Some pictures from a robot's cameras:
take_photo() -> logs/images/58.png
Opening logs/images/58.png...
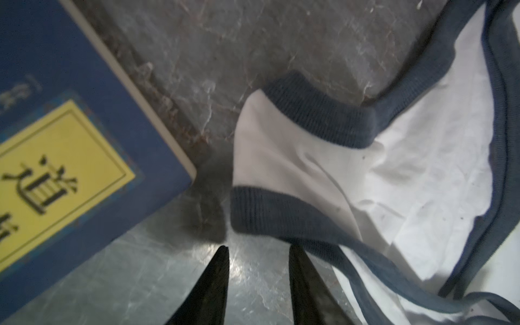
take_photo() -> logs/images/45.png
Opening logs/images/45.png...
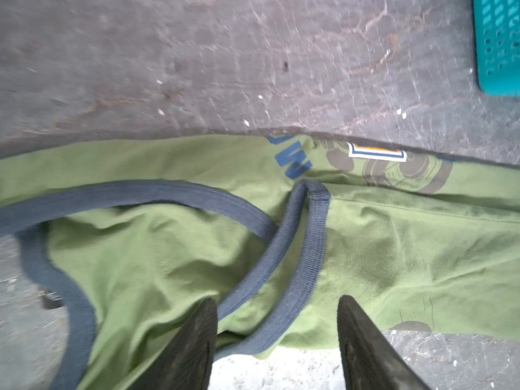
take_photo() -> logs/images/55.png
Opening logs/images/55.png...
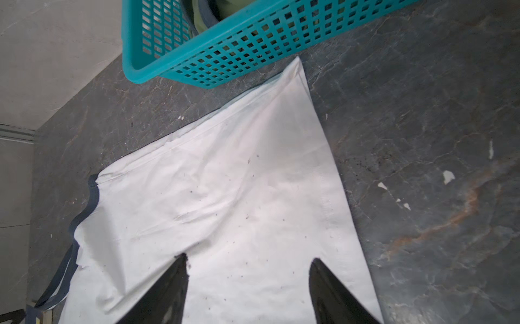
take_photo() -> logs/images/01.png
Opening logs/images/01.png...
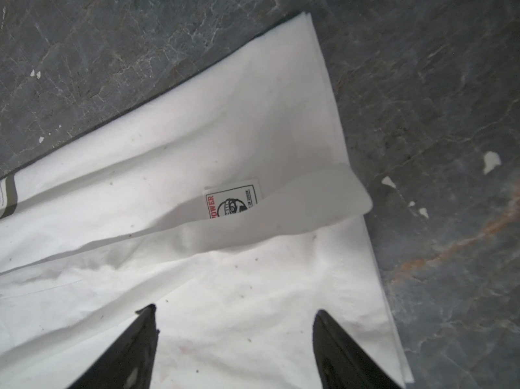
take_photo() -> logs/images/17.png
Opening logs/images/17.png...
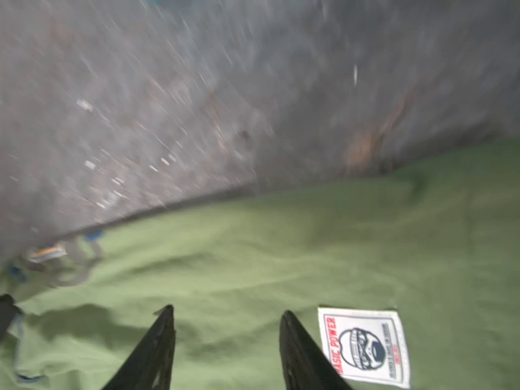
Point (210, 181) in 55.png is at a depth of 0.26 m.
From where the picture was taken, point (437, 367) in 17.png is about 0.13 m away.
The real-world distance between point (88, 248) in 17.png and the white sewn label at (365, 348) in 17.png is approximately 0.24 m.
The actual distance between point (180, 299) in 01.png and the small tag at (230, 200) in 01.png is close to 0.08 m.
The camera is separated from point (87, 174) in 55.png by 0.42 m.
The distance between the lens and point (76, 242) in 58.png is 0.07 m.
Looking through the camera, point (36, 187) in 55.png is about 0.54 m away.
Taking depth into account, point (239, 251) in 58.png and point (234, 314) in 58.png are 0.04 m apart.
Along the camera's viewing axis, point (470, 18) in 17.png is 0.11 m out.
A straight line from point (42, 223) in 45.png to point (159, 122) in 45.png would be 0.11 m long.
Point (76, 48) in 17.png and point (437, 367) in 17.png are 0.34 m apart.
